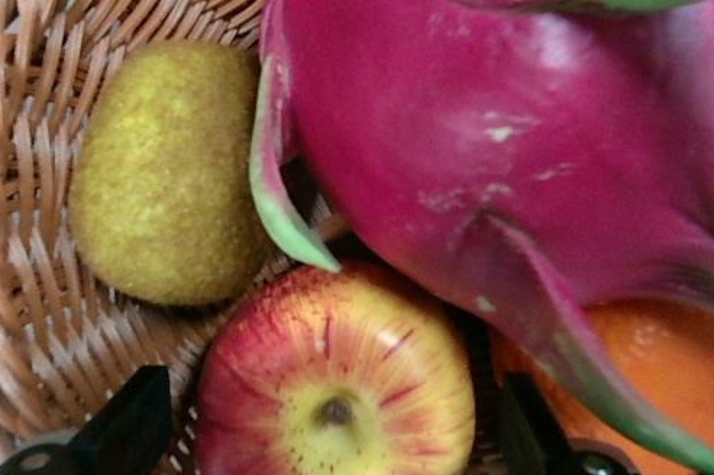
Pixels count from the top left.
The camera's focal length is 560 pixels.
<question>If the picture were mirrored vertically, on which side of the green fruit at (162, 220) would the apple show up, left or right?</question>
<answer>right</answer>
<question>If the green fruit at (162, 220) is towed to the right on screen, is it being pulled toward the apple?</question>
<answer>yes</answer>
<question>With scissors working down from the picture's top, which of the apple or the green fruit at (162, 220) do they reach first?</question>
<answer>the green fruit</answer>
